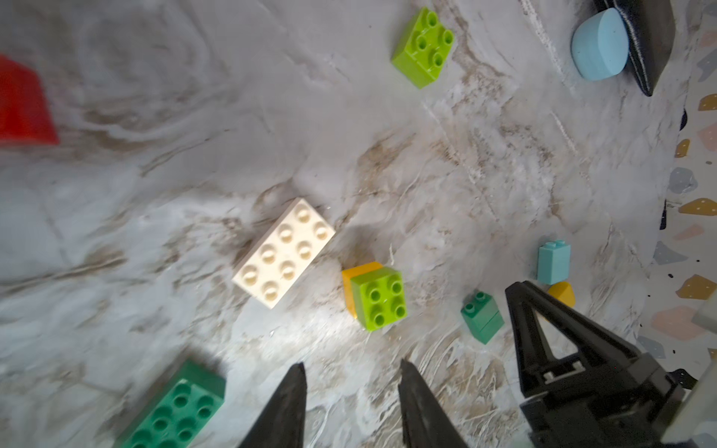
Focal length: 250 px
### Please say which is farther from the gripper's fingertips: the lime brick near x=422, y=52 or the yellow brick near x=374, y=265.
The lime brick.

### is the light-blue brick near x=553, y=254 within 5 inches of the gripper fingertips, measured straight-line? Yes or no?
No.

